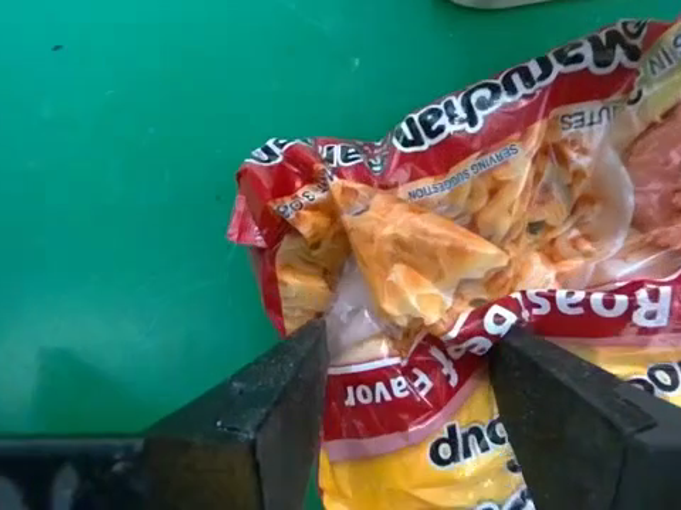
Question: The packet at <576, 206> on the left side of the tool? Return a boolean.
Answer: false

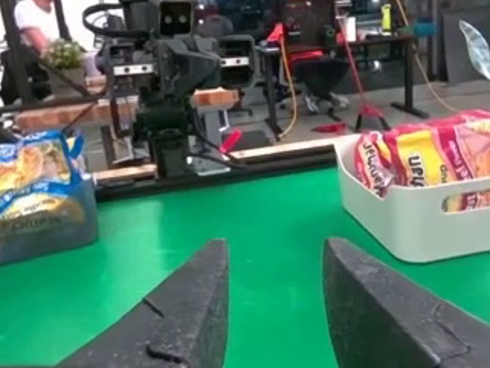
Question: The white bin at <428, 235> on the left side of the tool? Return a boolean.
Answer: false

